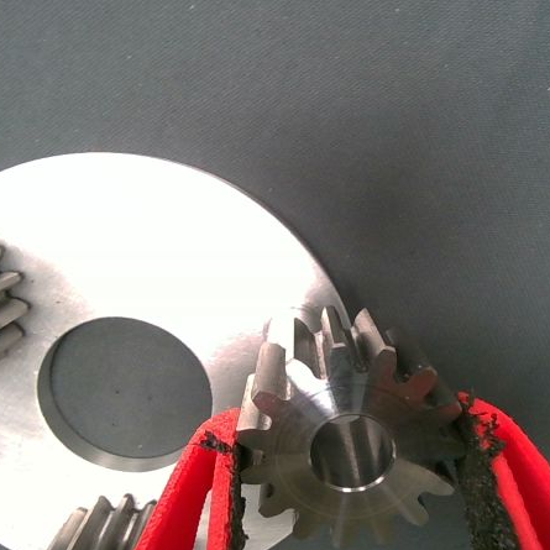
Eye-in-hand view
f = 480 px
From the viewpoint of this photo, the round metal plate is 4.8 in away.
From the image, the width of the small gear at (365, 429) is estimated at 1.5 in.
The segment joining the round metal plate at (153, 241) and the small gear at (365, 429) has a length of 2.8 in.
